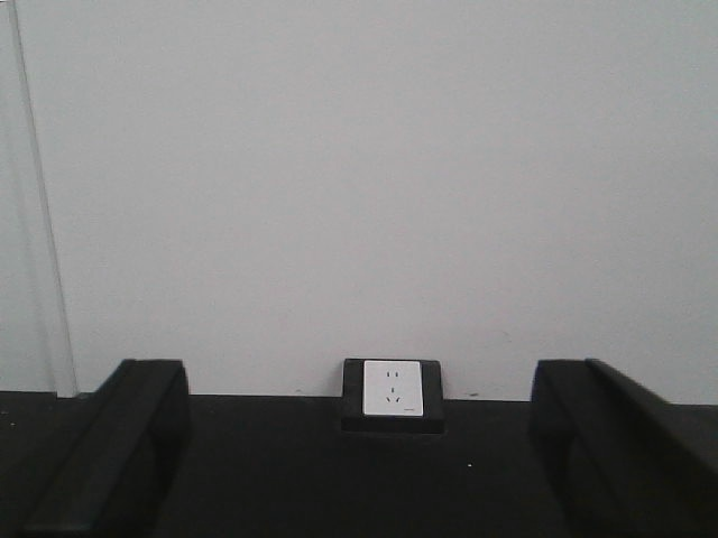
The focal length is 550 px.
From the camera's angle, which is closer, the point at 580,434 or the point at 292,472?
the point at 580,434

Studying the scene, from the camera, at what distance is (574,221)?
791 millimetres

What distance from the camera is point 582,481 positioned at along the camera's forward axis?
3.49 inches

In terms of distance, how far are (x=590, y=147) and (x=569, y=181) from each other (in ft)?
0.17

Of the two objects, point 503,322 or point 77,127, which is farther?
point 503,322

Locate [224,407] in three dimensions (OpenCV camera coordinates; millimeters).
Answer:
(-197, 235, 831)

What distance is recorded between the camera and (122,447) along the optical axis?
86mm

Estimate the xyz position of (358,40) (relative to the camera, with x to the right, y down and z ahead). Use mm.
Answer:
(2, -272, 719)

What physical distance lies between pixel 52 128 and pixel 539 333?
2.466 feet

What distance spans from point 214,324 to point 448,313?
0.35m

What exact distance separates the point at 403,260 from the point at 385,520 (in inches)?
13.58

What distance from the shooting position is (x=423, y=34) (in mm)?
718

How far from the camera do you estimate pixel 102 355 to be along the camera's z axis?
0.86 metres

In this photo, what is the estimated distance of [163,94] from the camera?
2.424 feet

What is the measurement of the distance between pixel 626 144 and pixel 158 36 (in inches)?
25.02

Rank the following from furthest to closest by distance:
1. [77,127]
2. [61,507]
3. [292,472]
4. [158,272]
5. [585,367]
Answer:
[158,272] > [77,127] > [292,472] > [585,367] > [61,507]

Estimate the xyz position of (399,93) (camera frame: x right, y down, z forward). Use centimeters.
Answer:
(5.7, -21.0, 73.9)

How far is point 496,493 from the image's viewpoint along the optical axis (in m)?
0.67

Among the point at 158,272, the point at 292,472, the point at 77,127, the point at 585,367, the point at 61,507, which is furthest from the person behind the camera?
the point at 158,272

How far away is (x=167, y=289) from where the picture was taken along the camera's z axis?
826 millimetres

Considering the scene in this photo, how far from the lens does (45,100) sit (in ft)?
2.43

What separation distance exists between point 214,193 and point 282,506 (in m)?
0.42

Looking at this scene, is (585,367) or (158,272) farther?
(158,272)
